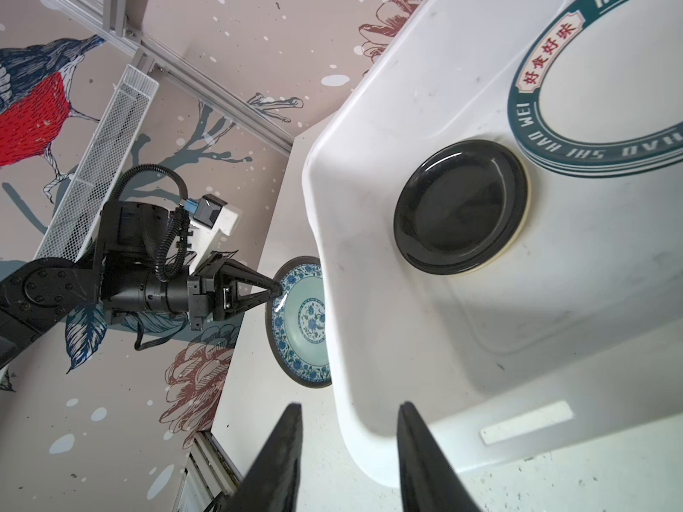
Q1. Can you see whether point [454, 129] or point [652, 234] is farther from the camera?
A1. Point [454, 129].

Q2. what depth is point [165, 331] at
(in centimetres)
A2. Approximately 65.9 cm.

Q3. What depth does the camera see point [664, 242] at (centimetres)?
A3. Approximately 19.9 cm.

Q4. Let me check the distance from point [165, 331] to point [454, 129]. (in centimetres)
A4. Approximately 68.7 cm.

Q5. For this image, is the camera closer to point [577, 132] or not, when compared with point [216, 205]?
A5. Yep.

Q6. is the camera less than 70 cm away from point [117, 241]
A6. Yep.

Q7. What distance is there between point [652, 234] and point [577, 132] (centimetres)?
A7. Approximately 9.6 cm.

Q8. distance from point [664, 242] to point [216, 205] (centimetres)?
A8. Approximately 40.7 cm.

